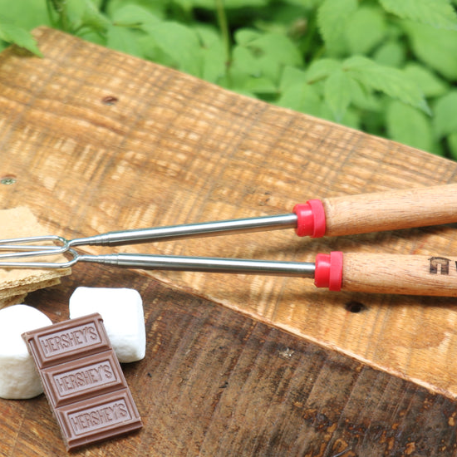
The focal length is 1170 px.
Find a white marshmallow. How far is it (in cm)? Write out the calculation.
Pixel: (10, 352)
Endpoints: (9, 398), (12, 306)
Size in the image = √((12 - 9)² + (398 - 306)²) = 92 px
Actual size ≈ 3.7 cm
Distance from the camera = focal length × actual size / size in the image = 1170 × 3.7 / 92 = 47.1 cm
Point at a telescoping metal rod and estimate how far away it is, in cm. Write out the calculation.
Pixel: (187, 230)
Endpoints: (69, 243), (295, 219)
Size in the image = √((295 - 69)² + (243 - 219)²) = 227 px
Actual size ≈ 10.1 cm
Distance from the camera = focal length × actual size / size in the image = 1170 × 10.1 / 227 = 52.1 cm
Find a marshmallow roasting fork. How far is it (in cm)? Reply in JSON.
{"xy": [331, 263], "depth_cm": 51.0}
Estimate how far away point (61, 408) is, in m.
0.468
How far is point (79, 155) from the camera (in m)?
0.575
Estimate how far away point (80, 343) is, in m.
0.478
